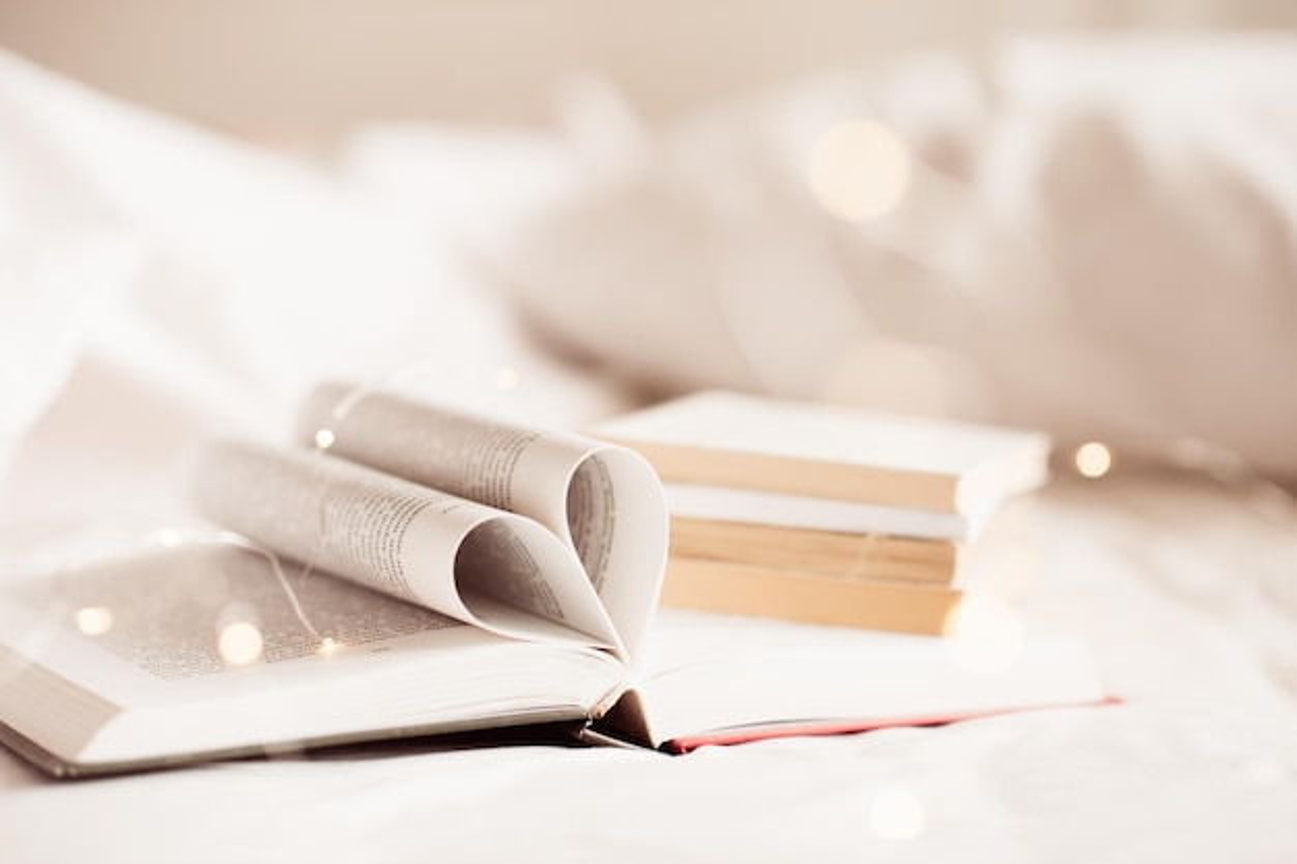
The actual distance between the stack of book @ (825, 504) and the red book edge @ (844, 726) is close to 114 millimetres.
By my estimate, the red book edge is 707 millimetres from the camera.
